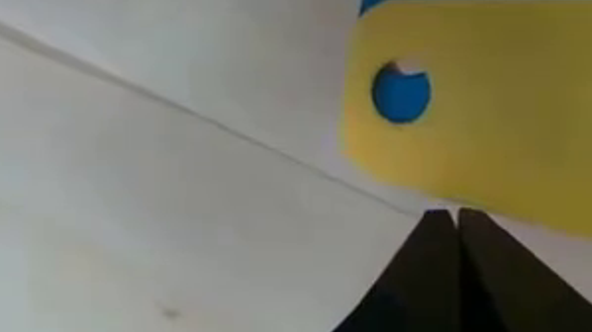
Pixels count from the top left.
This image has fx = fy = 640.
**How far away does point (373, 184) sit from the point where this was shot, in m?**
About 0.155 meters

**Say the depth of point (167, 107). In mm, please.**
About 170 millimeters

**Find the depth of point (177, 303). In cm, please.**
About 17.3 centimeters

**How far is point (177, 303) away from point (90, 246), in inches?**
About 1.1 inches

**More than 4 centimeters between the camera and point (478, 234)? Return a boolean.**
True

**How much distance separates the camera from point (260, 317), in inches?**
About 6.5 inches

